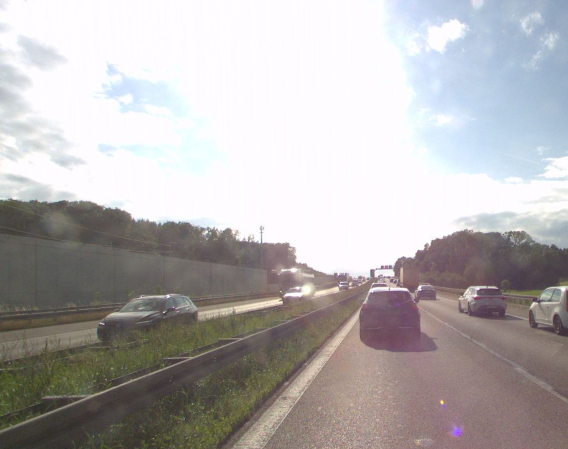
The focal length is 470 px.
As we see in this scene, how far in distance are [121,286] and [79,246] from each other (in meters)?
6.92

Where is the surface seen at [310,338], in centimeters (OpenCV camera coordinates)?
(70, 275, 1149)

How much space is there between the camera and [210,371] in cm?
611

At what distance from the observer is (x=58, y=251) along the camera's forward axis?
134 feet

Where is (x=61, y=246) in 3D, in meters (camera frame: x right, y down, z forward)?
(-16.66, 1.90, 41.48)

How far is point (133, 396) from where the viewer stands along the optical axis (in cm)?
444

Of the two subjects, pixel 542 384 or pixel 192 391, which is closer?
pixel 192 391

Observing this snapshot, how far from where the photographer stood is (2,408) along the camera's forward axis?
13.7 ft

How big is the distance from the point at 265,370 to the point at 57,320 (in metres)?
26.0

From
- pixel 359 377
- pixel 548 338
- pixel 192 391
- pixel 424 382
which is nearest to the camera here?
pixel 192 391

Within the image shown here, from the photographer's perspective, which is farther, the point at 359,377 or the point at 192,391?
the point at 359,377

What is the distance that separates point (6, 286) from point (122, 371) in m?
34.7

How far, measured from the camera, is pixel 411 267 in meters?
73.2

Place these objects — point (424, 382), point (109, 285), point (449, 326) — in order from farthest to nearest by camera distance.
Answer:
point (109, 285)
point (449, 326)
point (424, 382)

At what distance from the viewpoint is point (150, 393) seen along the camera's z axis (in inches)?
184

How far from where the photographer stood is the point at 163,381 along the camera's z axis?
505 cm

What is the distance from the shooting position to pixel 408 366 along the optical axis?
27.0 feet

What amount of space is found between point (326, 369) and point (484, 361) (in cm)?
310

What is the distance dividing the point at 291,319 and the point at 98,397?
334 inches

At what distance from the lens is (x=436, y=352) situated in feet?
32.2

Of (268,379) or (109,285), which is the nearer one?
(268,379)

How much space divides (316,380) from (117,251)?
4441 centimetres

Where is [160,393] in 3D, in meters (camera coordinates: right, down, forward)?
(-1.16, 1.63, 4.78)
